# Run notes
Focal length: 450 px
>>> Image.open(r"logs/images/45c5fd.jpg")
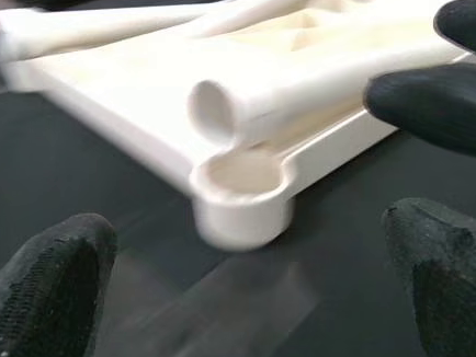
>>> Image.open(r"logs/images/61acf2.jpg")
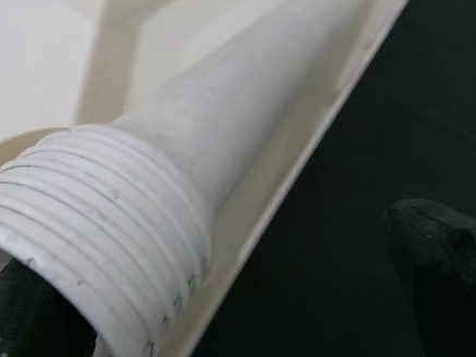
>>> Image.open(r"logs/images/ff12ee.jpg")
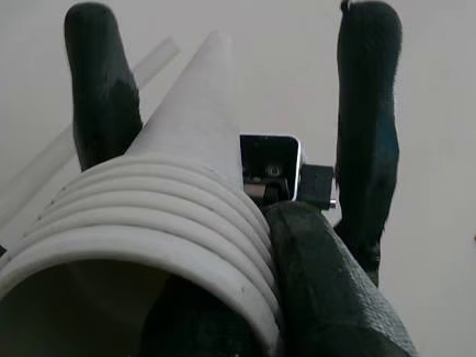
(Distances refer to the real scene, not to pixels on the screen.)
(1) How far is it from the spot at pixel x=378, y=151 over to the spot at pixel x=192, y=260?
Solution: 3.5 in
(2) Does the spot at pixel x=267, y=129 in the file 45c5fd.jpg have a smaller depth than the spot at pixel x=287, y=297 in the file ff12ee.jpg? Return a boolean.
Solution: False
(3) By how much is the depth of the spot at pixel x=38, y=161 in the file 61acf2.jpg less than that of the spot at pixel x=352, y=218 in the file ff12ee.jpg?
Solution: 2.5 in
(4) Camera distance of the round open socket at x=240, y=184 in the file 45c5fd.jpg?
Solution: 10.1 in
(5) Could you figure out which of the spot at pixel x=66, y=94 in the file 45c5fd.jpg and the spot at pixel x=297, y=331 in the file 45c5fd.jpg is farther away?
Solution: The spot at pixel x=66, y=94 in the file 45c5fd.jpg
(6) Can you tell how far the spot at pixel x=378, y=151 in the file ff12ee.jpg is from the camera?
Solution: 5.1 in
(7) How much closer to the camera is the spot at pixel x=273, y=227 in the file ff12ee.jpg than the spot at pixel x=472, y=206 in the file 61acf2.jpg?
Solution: 7.0 in
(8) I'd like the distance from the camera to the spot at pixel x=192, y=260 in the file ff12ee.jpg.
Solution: 2.3 in
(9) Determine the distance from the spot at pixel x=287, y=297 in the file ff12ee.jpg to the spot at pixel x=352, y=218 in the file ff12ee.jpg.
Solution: 2.9 in
